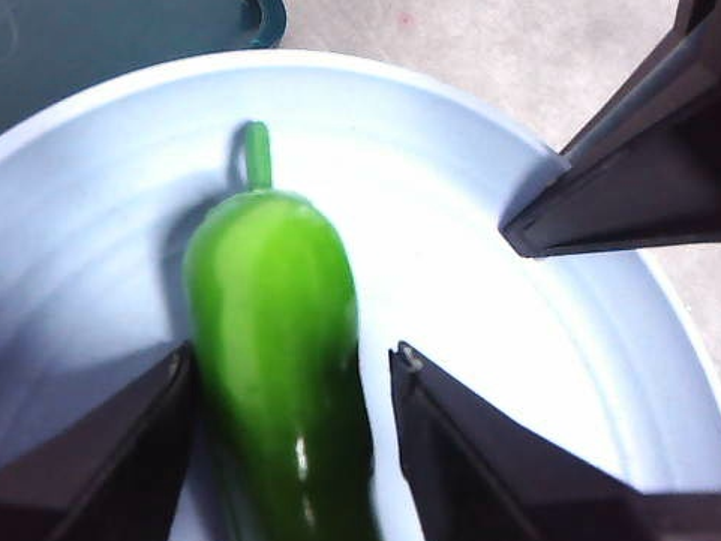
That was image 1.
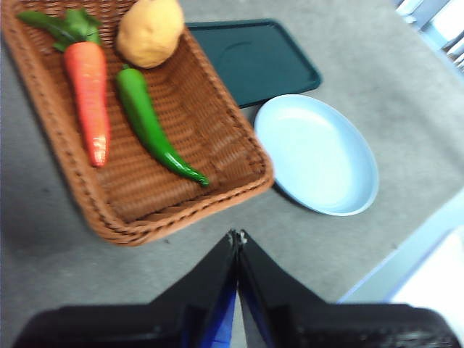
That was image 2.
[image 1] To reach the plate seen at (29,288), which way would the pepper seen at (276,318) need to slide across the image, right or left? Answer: Left.
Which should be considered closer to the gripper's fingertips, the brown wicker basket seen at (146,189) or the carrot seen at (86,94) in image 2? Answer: The brown wicker basket.
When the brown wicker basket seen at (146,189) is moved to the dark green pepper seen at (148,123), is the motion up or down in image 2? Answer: Up.
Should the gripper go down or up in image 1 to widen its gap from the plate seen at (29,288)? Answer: Down.
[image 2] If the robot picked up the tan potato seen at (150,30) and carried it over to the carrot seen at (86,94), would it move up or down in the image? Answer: Down.
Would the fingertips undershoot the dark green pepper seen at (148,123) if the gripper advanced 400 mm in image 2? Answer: No.
